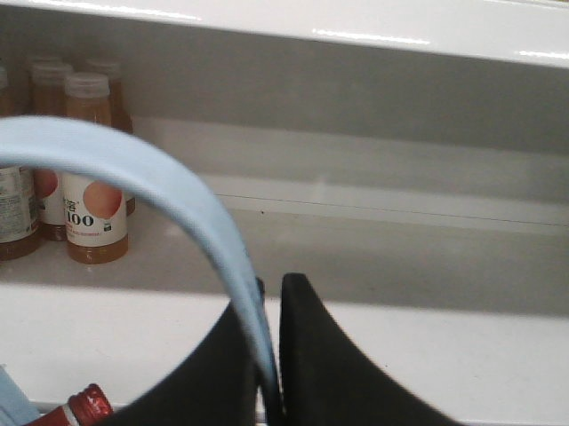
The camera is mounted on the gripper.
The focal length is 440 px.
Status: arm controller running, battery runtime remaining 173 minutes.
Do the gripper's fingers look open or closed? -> The dark fingers look closed or nearly closed, with their tips close together.
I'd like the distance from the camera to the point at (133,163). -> 83 millimetres
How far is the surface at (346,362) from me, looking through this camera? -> 76 millimetres
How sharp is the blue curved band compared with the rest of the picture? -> Somewhat blurry
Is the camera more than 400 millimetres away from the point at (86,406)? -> no
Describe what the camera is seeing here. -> The view shows a pale, mostly empty shelf with a few bottles of brownish-orange drink grouped at the left. A light blue curved band crosses the foreground, and dark gripper fingers reach in from the bottom. Part of a red object shows in the lower left corner.
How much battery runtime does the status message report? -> The status message reports 173 minutes of battery runtime remaining.
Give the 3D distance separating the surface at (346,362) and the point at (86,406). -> 238 millimetres
